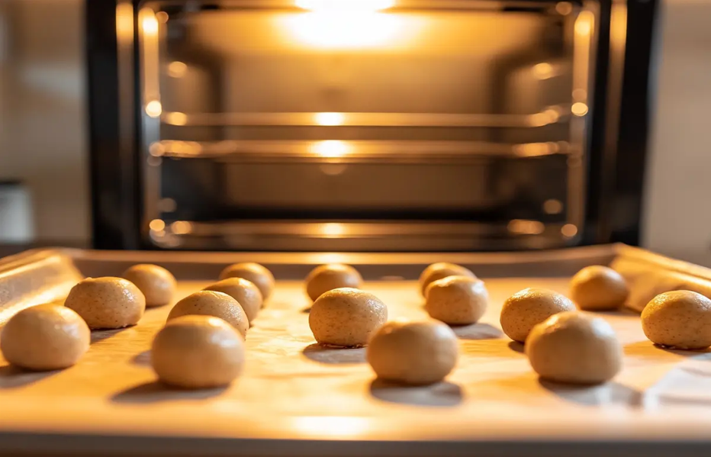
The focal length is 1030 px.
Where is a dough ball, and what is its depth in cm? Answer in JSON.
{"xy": [574, 349], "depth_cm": 42.8}
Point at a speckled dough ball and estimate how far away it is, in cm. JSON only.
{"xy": [197, 352], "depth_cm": 42.2}
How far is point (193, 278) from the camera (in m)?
0.619
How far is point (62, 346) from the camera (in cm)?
44.4
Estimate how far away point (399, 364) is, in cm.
42.6
